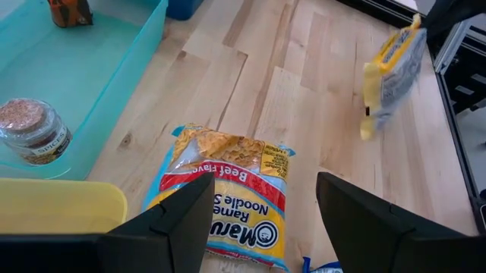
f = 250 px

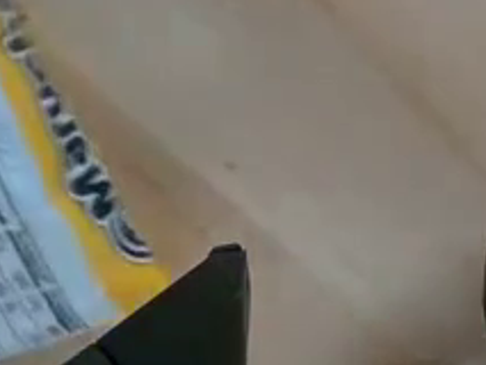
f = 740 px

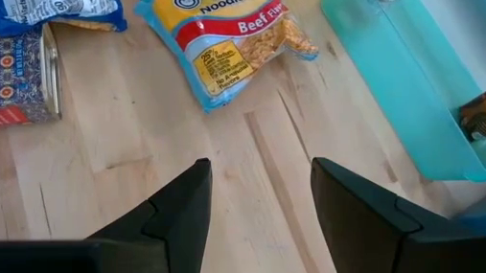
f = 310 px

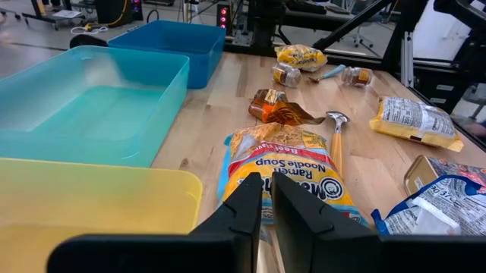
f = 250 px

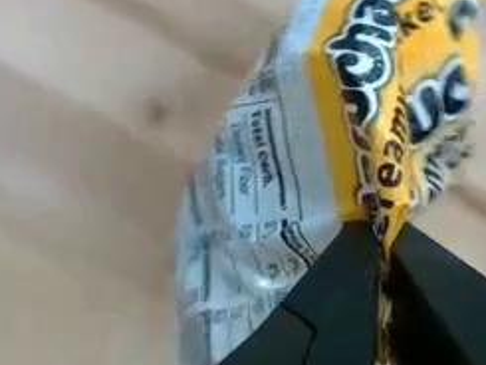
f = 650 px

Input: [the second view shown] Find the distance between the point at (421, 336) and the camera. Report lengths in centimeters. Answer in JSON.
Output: {"result_cm": 17.1}
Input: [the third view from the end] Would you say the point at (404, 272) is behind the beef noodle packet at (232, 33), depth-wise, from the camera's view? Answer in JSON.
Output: {"result": false}
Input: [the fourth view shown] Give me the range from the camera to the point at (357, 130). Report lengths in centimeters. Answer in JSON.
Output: {"result_cm": 40.0}
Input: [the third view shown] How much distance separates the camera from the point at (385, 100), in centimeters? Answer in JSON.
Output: {"result_cm": 32.7}
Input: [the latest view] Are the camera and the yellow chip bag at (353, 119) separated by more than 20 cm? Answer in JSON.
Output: {"result": false}
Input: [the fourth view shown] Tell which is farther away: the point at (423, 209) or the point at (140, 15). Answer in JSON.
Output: {"result": "point at (140, 15)"}
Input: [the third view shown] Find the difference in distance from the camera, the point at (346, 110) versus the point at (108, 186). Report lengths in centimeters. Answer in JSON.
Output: {"result_cm": 9.2}
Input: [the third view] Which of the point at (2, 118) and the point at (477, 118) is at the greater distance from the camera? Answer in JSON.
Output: {"result": "point at (477, 118)"}
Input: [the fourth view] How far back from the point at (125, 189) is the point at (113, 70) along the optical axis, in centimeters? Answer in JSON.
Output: {"result_cm": 21.7}
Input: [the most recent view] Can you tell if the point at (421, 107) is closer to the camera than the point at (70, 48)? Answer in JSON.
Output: {"result": true}
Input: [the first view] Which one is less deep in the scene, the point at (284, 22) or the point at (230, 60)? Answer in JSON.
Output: {"result": "point at (230, 60)"}
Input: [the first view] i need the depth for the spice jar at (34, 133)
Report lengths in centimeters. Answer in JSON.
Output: {"result_cm": 18.2}
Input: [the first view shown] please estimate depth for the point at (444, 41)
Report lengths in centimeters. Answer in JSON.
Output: {"result_cm": 51.4}
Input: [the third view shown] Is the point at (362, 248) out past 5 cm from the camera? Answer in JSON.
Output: {"result": true}
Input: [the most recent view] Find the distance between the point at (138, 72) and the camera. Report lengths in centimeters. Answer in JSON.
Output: {"result_cm": 21.6}
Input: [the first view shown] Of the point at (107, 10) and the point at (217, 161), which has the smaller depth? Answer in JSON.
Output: {"result": "point at (217, 161)"}
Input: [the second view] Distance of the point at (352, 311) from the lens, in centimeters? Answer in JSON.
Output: {"result_cm": 17.0}
